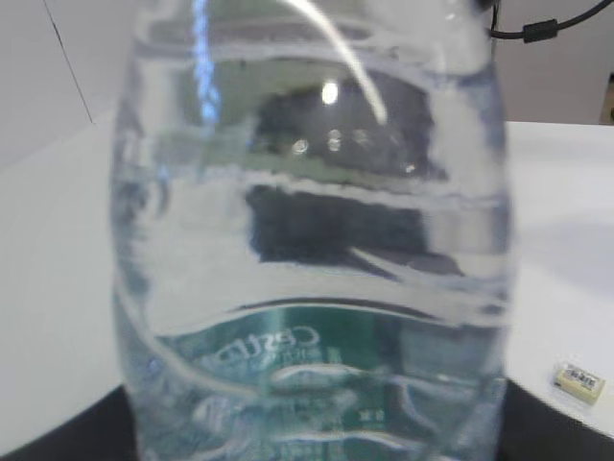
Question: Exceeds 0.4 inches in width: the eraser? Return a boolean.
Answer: True

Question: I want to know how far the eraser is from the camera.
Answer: Roughly 15.4 inches.

